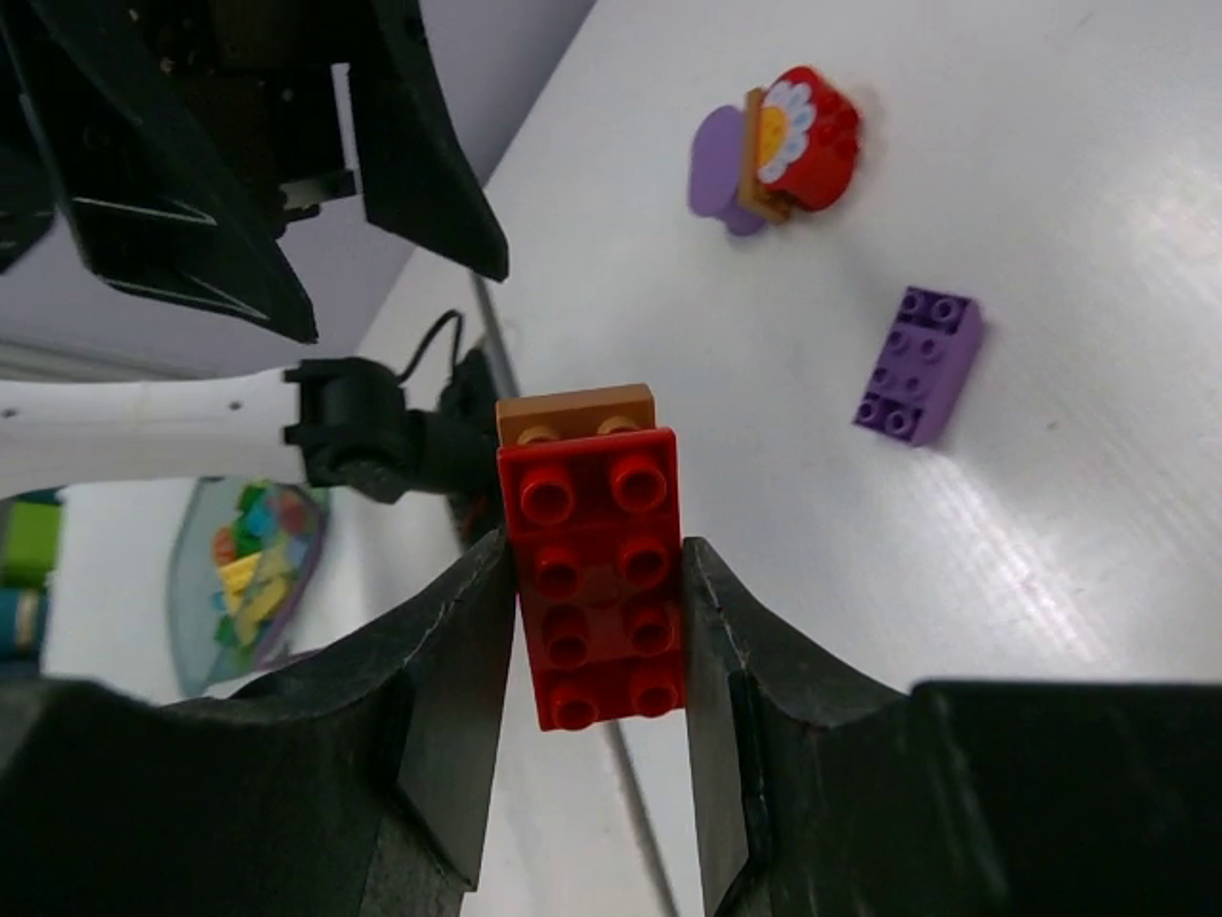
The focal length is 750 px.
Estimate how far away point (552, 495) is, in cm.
13.4
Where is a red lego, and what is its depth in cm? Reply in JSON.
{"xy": [592, 505], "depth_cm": 13.5}
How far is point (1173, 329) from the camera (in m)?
0.253
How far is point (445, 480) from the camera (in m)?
0.558
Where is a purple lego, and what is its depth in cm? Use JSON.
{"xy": [927, 358], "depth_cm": 29.8}
